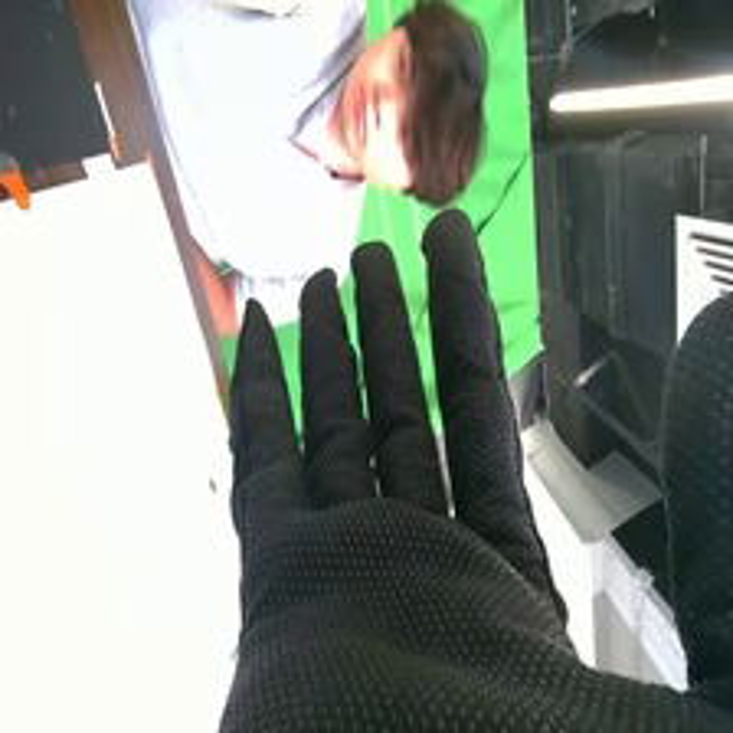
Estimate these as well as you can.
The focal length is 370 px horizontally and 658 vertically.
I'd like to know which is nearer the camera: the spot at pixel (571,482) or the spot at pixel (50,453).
The spot at pixel (50,453).
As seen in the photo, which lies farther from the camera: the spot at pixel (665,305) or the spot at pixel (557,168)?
The spot at pixel (557,168).
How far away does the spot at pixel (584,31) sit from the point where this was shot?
2.13 m.
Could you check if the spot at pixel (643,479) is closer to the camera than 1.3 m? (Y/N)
N.
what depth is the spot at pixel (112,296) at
0.27 m.
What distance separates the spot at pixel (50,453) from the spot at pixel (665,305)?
2.40 m.
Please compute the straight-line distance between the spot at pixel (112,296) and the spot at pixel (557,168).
2.56 m.
